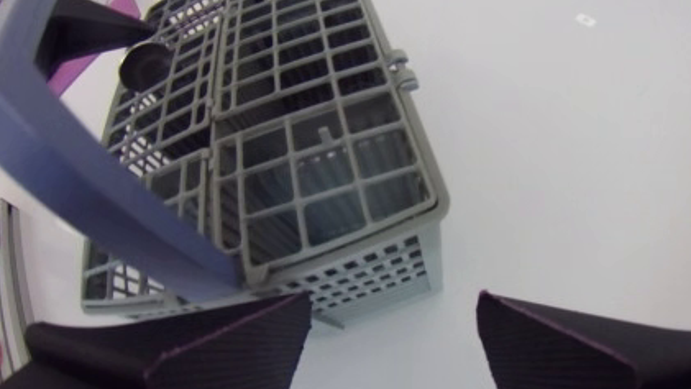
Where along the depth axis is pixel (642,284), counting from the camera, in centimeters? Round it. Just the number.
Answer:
17
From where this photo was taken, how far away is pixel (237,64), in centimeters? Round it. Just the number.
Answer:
16
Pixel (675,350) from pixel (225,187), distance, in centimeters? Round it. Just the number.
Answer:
14
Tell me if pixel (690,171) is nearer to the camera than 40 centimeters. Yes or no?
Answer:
yes
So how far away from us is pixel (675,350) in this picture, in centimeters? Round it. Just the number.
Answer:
4
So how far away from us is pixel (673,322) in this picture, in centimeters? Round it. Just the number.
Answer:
15
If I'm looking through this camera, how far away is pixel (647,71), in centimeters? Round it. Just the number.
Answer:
23
